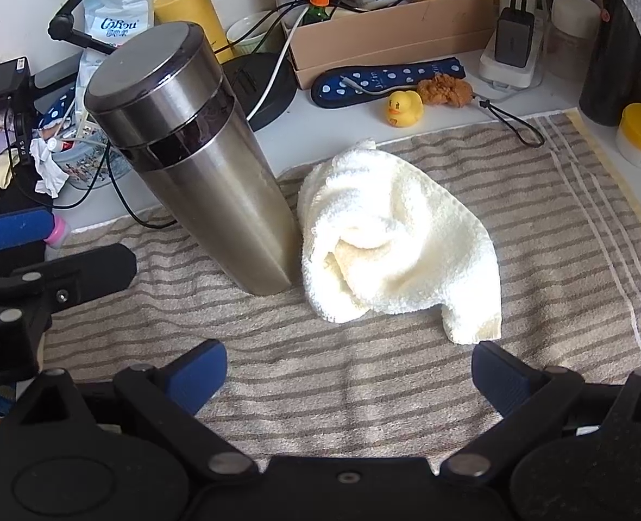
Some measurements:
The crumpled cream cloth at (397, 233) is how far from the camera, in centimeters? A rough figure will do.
Approximately 32 centimeters
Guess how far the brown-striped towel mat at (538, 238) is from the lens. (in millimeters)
Approximately 334 millimeters
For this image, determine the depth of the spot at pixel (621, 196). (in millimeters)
Approximately 328 millimeters
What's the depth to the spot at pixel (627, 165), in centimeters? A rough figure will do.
Approximately 34 centimeters
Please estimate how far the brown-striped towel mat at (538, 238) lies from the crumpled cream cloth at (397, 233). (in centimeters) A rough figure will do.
Approximately 14 centimeters
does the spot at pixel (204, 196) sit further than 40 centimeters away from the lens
Nope
